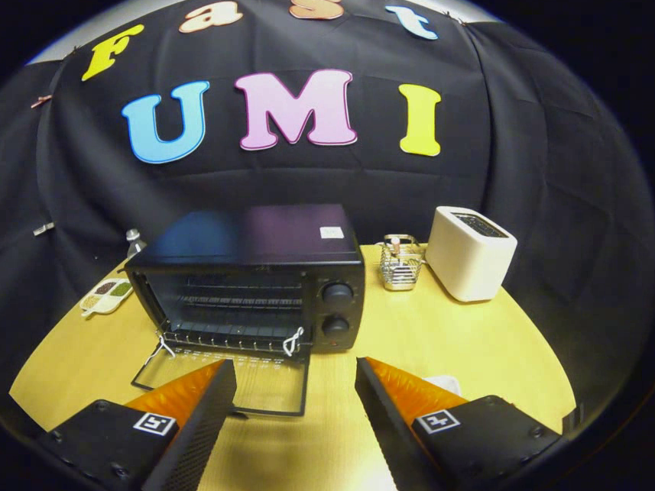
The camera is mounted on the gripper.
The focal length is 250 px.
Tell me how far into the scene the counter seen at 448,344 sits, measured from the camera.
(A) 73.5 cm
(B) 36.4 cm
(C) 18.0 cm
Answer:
B
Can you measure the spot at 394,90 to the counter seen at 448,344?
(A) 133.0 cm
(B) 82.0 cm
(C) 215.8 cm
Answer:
B
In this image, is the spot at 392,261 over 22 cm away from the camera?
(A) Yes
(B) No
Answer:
A
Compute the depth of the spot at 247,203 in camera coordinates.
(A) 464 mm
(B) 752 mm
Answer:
B
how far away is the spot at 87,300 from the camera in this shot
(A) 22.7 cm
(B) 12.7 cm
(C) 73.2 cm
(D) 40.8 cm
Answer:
D
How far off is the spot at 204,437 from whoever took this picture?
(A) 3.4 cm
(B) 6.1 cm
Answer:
B
